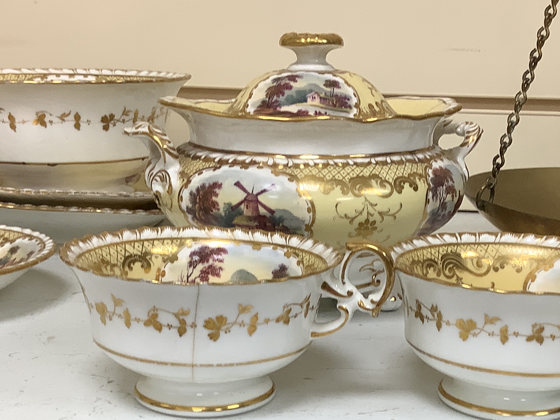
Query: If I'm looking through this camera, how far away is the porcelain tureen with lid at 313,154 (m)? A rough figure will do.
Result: approximately 0.62 meters
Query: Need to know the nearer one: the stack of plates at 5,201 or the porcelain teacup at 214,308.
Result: the porcelain teacup
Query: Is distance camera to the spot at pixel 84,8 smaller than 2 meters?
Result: yes
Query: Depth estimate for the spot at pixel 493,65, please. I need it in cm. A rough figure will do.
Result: approximately 86 centimeters
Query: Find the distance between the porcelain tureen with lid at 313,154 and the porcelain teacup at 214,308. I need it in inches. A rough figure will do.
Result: approximately 5 inches
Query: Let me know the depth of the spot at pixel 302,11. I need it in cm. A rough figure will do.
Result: approximately 86 centimeters
